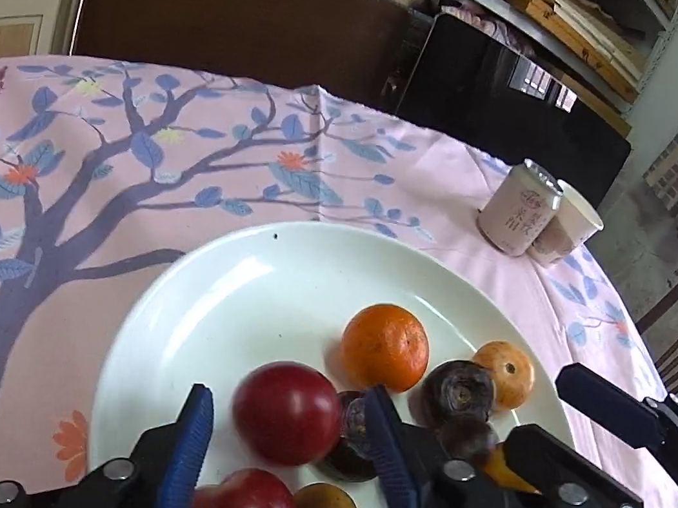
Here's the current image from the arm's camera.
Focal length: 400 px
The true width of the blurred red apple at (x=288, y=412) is 3.8 cm.
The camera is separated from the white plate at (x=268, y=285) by 21.0 cm.
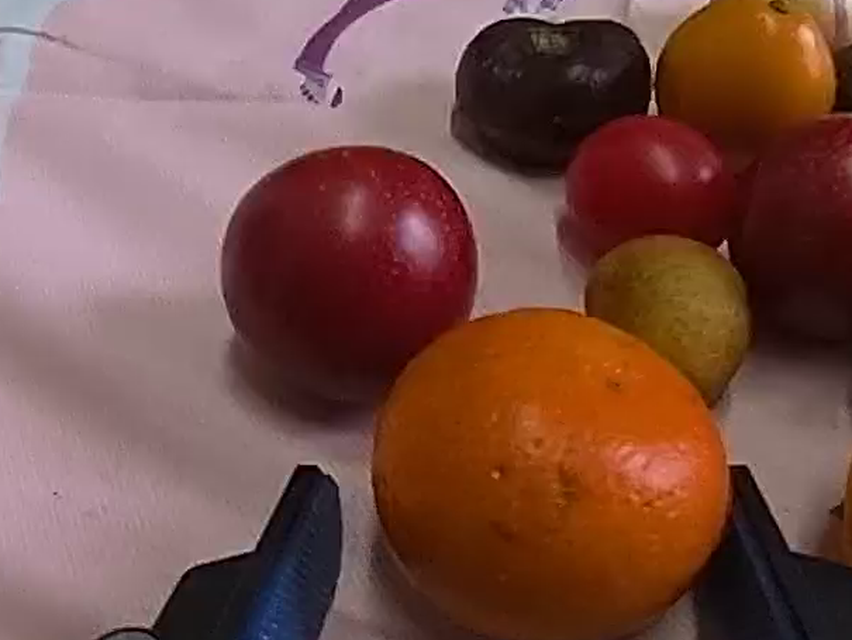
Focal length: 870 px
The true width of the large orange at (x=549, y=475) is 4.3 cm.
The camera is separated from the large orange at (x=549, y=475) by 9.3 cm.
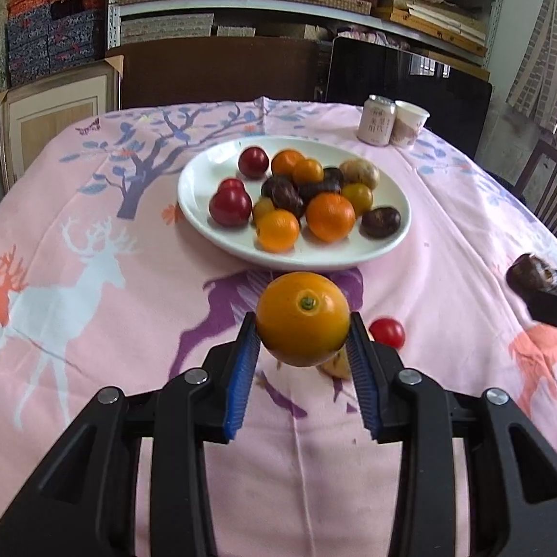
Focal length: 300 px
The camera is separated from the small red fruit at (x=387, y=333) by 20.2 cm.
